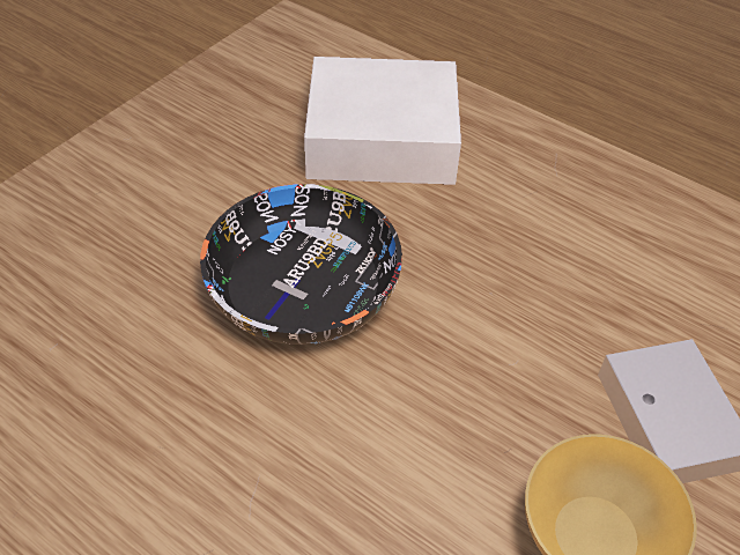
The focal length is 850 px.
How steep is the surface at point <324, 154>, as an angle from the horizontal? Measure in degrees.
90°.
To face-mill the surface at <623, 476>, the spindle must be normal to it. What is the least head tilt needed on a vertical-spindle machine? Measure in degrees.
51°.
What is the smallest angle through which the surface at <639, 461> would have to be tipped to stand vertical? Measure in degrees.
19°.
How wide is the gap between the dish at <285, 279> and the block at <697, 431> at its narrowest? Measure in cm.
13.9 centimetres.
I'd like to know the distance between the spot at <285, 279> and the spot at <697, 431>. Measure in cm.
28.0 centimetres.
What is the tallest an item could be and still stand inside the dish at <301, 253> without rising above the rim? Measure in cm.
2.7 centimetres.
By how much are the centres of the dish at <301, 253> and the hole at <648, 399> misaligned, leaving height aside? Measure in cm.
23.7 centimetres.
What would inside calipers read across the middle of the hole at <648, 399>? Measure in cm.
0.8 centimetres.
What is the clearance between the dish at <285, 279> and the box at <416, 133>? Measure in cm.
3.9 centimetres.
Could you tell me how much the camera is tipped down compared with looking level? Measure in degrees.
49°.
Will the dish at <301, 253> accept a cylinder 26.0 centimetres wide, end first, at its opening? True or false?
False.
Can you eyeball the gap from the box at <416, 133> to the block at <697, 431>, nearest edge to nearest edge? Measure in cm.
19.3 centimetres.
